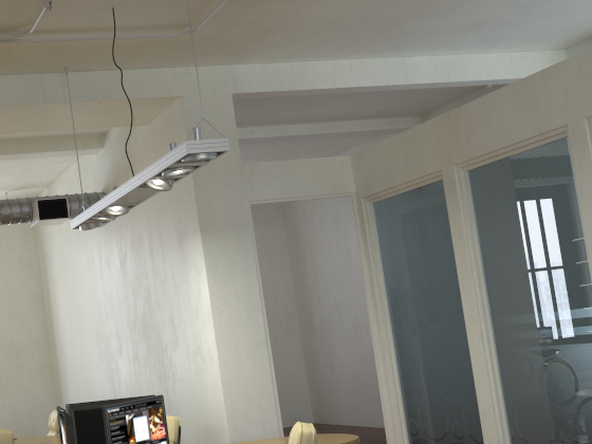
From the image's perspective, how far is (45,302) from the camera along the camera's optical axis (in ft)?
49.9

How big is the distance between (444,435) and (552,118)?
10.5 ft

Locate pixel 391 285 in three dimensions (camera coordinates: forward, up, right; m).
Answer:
(9.94, -0.65, 0.92)

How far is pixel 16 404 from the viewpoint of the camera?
1481cm

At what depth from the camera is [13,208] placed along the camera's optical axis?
11.3m

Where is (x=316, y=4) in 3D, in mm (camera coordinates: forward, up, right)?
(8548, 1865, 142)

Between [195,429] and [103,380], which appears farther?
[103,380]

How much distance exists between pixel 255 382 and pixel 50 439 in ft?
10.3

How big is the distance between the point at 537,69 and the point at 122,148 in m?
4.70

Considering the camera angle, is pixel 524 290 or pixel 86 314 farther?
pixel 86 314

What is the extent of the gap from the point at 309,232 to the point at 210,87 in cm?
755

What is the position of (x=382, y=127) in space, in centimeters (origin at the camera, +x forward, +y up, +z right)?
(1381, 129, 112)

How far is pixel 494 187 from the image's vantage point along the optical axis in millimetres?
8583

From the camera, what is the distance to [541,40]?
1122cm

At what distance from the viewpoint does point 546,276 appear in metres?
8.13

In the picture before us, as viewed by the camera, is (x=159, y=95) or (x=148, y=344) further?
(x=148, y=344)

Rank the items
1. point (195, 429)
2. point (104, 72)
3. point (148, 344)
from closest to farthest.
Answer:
point (104, 72) → point (195, 429) → point (148, 344)

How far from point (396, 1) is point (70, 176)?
6.08 meters

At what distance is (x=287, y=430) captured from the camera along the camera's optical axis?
16.4m

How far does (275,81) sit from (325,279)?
7.08m

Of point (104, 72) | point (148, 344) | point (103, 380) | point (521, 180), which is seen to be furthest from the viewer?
point (103, 380)

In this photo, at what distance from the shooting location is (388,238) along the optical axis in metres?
9.94

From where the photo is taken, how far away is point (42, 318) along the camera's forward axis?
1527 centimetres
